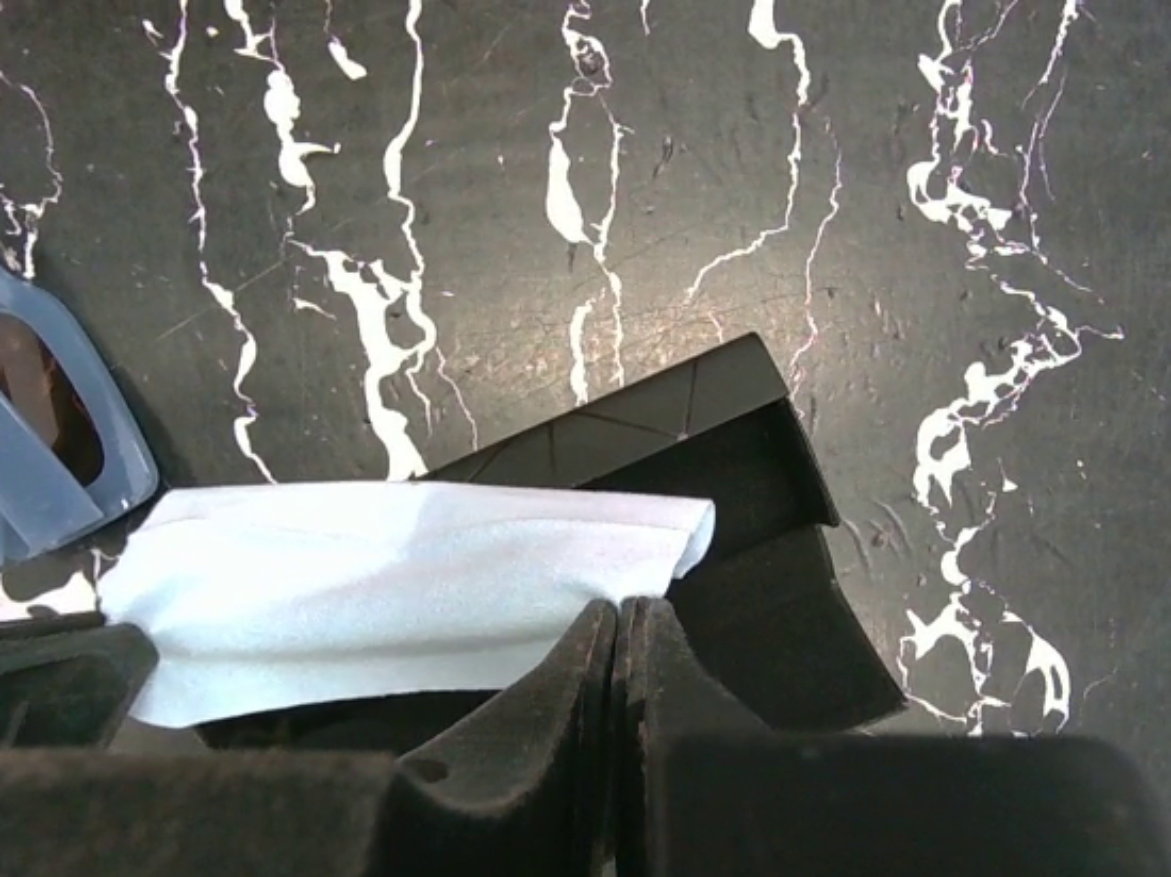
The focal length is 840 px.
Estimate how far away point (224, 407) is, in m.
0.220
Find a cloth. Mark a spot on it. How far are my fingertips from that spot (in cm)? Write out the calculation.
Where the fingertips would meet: pixel (620, 613), depth ≈ 14.9 cm
Cloth: pixel (277, 597), depth ≈ 17.9 cm
Ahead = object depth − fingertip depth = 17.9 − 14.9 = 3.0 cm
Right of the fingertips ≈ -7.5 cm
Down from the fingertips ≈ 0.0 cm
Total distance = √(ahead² + right² + down²) = √(3.0² + (-7.5)² + 0.0²) = 8.1 cm
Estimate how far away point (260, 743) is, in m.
0.232
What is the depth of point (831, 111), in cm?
22.4
